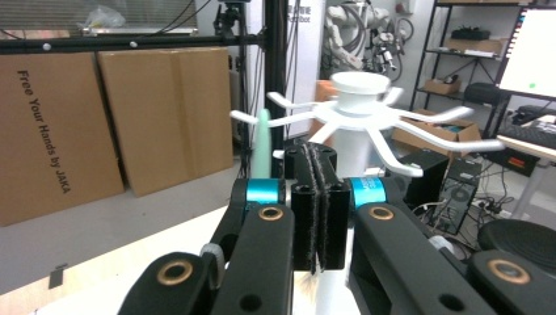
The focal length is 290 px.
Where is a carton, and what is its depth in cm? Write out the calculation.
Position in the image: (167, 84)
Edge pixels: (114, 124), (228, 118)
Apparent size = √((228 - 114)² + (124 - 118)²) = 114 px
True size ≈ 73.4 cm
Distance from the camera = focal length · true size / apparent size = 290 · 73.4 / 114 = 186.7 cm
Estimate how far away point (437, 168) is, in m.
1.604
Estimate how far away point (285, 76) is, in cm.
138.3
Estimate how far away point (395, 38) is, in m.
2.814
